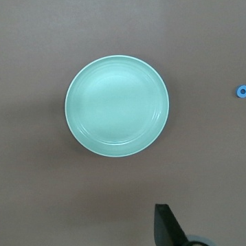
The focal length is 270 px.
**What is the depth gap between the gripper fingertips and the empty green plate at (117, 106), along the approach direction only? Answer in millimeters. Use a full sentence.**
Depth-wise, along the approach, the empty green plate at (117, 106) lies in front of the fingers by 367 millimeters.

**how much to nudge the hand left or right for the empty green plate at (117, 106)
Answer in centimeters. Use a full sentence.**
The lateral move that lines the hand up with the empty green plate at (117, 106) is 5.6 centimeters to the right.

